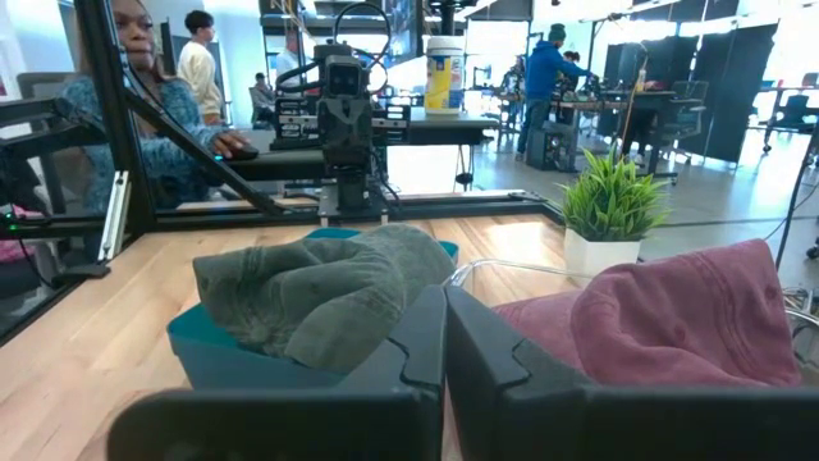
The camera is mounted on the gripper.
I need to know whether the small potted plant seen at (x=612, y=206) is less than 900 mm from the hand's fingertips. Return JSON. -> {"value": true}
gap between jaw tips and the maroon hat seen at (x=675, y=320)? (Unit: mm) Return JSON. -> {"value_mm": 198}
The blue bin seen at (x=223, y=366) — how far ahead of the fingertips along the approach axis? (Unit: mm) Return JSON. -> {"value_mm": 142}
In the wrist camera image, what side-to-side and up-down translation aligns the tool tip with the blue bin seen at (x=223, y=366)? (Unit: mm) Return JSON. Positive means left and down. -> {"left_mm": 140, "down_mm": 135}
